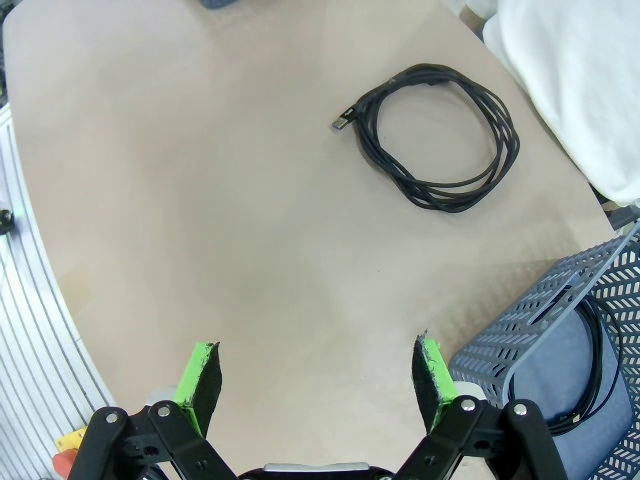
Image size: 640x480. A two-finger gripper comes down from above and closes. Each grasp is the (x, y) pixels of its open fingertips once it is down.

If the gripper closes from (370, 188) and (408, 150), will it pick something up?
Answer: Yes

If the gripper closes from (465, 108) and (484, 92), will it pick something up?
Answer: Yes

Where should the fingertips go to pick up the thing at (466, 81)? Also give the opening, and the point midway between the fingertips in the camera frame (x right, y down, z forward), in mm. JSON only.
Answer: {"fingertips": [[475, 134], [520, 178]], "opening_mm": 71, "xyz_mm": [197, -101, 356]}

